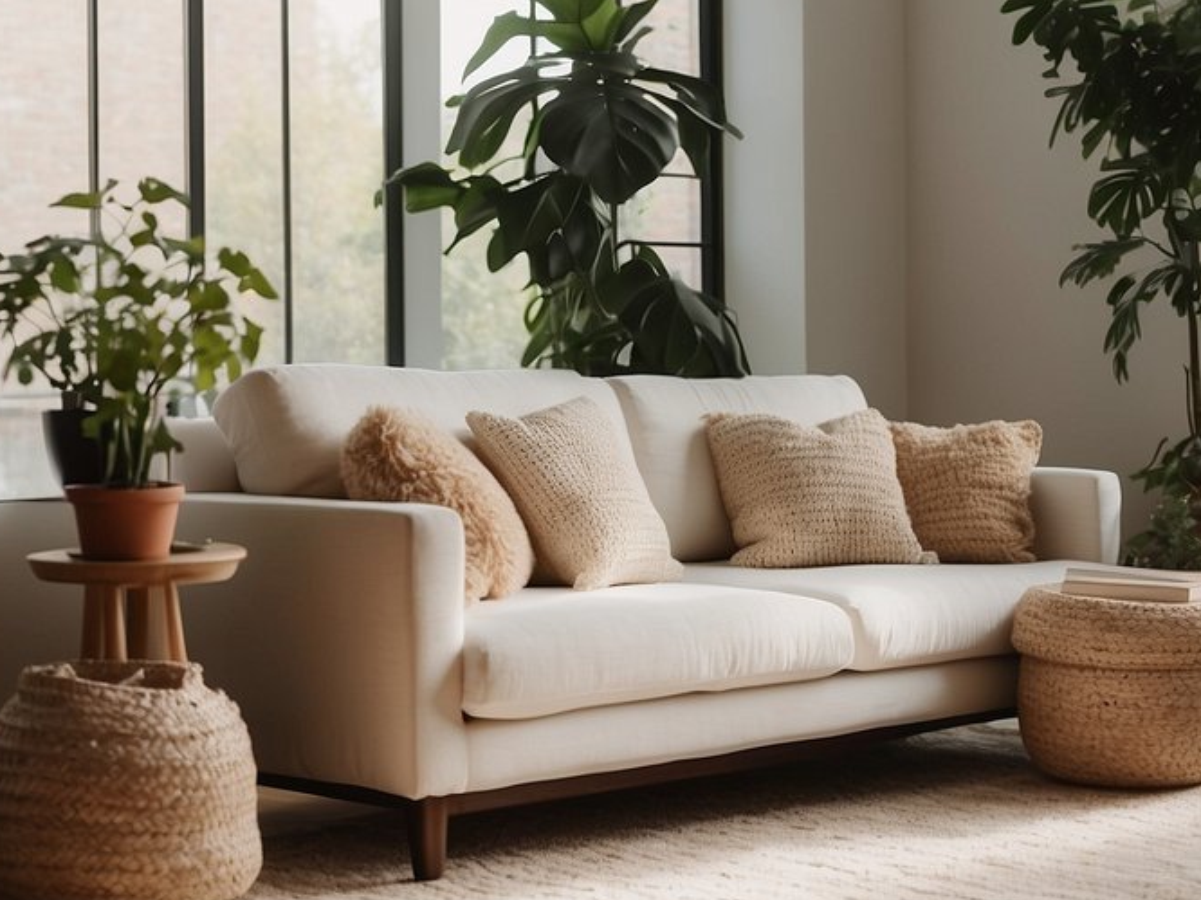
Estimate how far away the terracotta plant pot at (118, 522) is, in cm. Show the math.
Edge pixels: (66, 497), (184, 493)
Real size: about 20.5 cm
Size in pixels = sqrt((184 - 66)^2 + (497 - 493)^2) = 118 px
Focal length: about 2320 px
Depth = focal length * real size / size in pixels = 2320 * 20.5 / 118 = 403.1 cm
